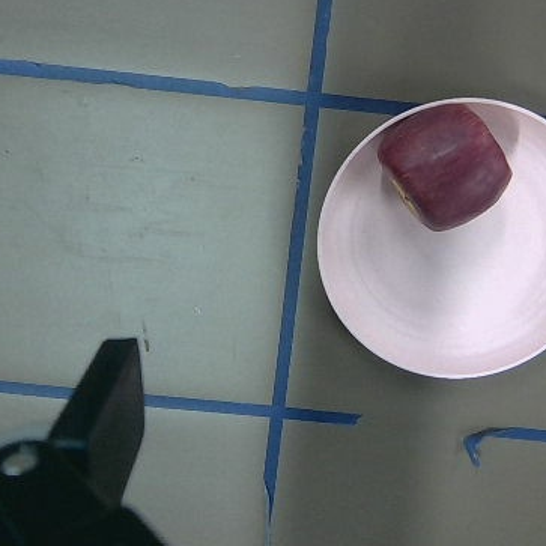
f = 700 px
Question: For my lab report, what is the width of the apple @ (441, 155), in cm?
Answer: For the apple @ (441, 155), the width is 6.4 centimeters.

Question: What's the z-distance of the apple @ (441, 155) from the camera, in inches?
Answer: From the viewpoint of this photo, the apple @ (441, 155) is 16.4 inches away.

